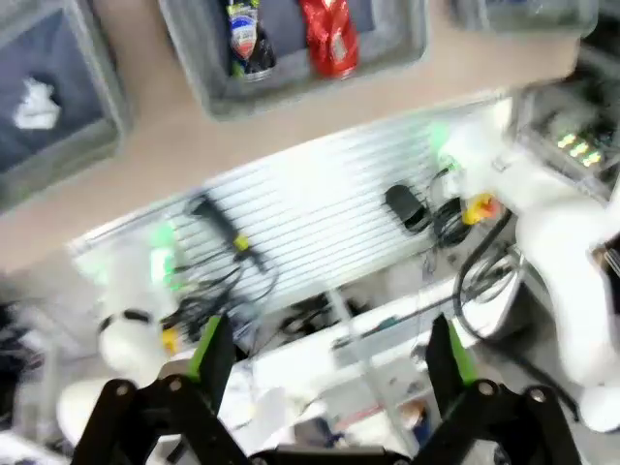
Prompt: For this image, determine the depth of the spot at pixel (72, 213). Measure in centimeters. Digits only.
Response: 44.1

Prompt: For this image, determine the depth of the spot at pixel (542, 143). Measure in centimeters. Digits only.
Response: 172.0

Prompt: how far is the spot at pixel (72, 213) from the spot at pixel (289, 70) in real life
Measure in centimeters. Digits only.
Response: 37.9

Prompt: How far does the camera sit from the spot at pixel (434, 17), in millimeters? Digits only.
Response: 423

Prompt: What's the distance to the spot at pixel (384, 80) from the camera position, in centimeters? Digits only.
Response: 47.7

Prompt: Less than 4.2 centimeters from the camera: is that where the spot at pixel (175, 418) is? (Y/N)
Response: N

